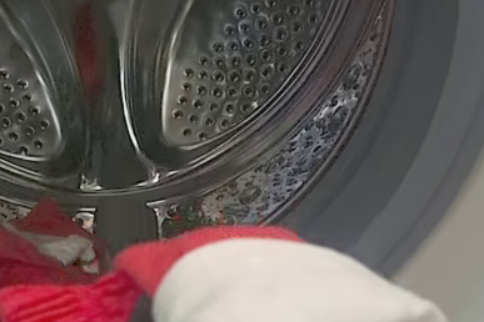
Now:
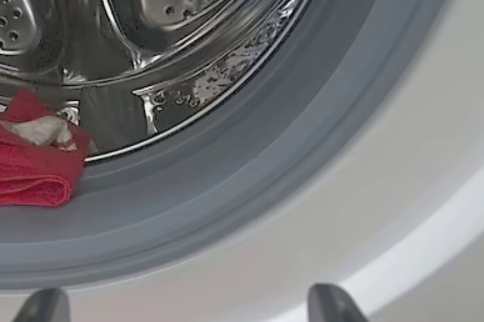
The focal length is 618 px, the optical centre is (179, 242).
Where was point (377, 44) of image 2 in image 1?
[397, 221]
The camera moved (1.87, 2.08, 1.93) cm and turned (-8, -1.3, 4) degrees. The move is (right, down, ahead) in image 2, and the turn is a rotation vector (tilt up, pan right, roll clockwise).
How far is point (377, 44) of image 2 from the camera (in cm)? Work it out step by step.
Match in image 1: (397, 221)
Lens distortion: small
With the camera's turn undone = (397, 221) rotated by (8, 1.3, -4) degrees = (412, 117)
Parallax in y = 117 - 44 = 73 px
Pixels from centre = 117 - 242 = -125 px
Depth = (focal length · move down - pixels from centre · move ahead) / parallax = (618 · 2.08 - (-125) · 1.93) / 73 = (1285.44 - (-241.25)) / 73 = 1526.69 / 73 = 20.9 cm
